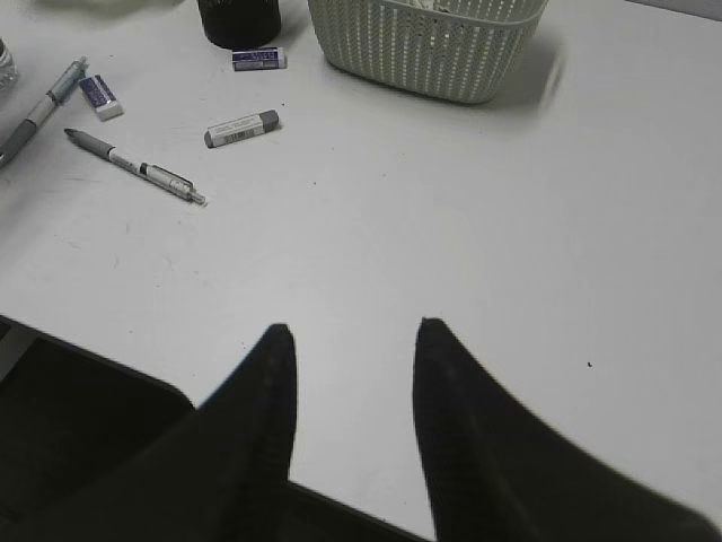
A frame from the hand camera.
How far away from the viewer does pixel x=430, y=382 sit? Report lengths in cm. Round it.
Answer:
10
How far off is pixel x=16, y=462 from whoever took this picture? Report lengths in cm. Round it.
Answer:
107
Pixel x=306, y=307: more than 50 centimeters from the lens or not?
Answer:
no
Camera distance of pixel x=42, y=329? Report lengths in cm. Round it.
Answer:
37
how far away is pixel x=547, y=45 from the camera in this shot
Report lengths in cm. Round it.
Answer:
56
